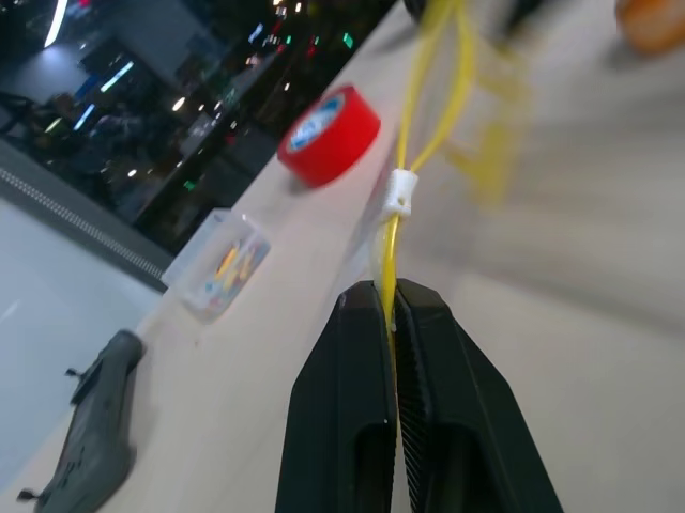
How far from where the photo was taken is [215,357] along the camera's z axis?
357 mm

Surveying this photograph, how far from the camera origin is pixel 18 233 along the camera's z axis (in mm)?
651

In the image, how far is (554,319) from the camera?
0.169m

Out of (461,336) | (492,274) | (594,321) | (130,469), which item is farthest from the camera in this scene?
(130,469)

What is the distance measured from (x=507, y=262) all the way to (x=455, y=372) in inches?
5.98

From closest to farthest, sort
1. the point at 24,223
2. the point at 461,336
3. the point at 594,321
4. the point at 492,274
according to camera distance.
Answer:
the point at 461,336
the point at 594,321
the point at 492,274
the point at 24,223

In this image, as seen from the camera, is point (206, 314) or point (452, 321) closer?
point (452, 321)

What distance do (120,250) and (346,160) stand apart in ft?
1.589

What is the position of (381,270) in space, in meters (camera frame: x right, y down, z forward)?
(0.008, 0.002, 0.093)

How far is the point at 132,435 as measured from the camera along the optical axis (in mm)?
373

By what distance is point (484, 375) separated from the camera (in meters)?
0.066

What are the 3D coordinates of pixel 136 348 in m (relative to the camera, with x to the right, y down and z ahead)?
(-0.225, 0.094, 0.461)

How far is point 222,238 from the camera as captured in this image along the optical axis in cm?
48.6

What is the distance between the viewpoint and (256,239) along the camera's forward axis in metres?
0.415

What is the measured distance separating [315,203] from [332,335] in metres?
0.349

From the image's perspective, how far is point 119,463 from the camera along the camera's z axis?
12.83 inches

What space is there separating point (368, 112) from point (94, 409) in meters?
0.372

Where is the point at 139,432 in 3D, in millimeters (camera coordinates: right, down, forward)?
(-177, 148, 367)

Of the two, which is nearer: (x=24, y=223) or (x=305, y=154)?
(x=305, y=154)

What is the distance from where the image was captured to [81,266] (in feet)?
2.267

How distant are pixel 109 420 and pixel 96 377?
0.326 feet

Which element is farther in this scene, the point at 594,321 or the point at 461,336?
the point at 594,321

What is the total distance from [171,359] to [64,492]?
0.437ft
